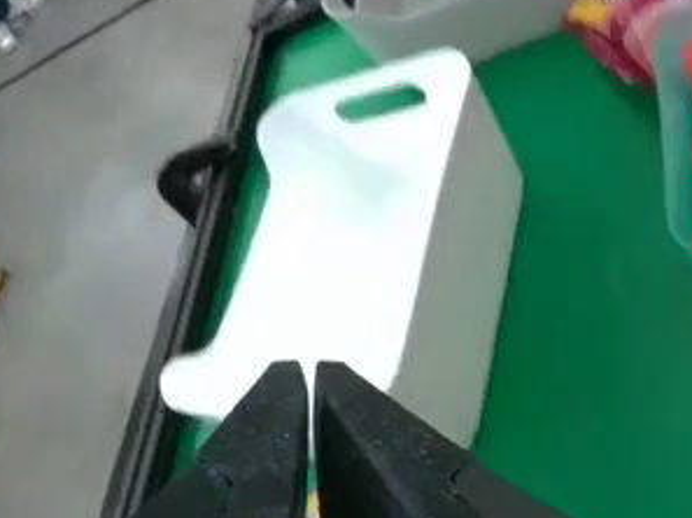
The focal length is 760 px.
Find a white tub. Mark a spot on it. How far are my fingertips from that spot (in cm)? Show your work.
Where the fingertips would meet: pixel (309, 393), depth: about 11.0 cm
White tub: pixel (362, 255), depth: about 45.8 cm
Forward = object depth - fingertip depth = 45.8 - 11.0 = 34.8 cm
Right of the fingertips: about 6.4 cm
Down from the fingertips: about -2.3 cm
Straight-line distance = sqrt(forward^2 + right^2 + down^2) = sqrt(34.8^2 + 6.4^2 + (-2.3)^2) = 35.5 cm
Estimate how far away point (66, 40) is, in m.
4.001
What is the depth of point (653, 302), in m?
0.324
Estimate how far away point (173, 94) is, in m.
2.878
